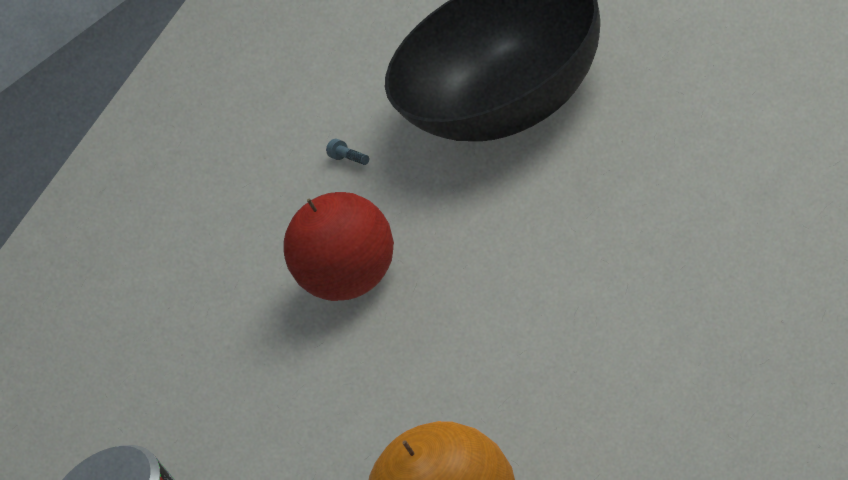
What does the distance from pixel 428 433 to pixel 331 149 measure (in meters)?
0.40

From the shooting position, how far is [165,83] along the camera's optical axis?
4.735 feet

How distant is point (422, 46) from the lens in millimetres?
1219

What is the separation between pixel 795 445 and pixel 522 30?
18.50 inches

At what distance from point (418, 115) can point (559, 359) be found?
274mm

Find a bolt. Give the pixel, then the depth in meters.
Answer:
(343, 151), 1.219 meters

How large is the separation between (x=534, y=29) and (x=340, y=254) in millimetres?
268

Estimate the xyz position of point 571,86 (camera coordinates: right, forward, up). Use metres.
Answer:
(0.101, 1.114, 0.105)

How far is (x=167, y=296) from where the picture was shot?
1.20m

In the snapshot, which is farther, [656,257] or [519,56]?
[519,56]

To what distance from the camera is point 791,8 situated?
1.13 m

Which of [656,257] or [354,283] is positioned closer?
[656,257]

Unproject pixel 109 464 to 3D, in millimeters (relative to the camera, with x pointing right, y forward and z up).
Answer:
(-200, 1032, -143)

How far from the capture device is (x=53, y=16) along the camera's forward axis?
331.9 centimetres

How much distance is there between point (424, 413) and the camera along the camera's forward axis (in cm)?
99.3

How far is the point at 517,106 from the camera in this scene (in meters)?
1.10

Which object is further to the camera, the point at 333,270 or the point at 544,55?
the point at 544,55

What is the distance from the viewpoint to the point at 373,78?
1.30m
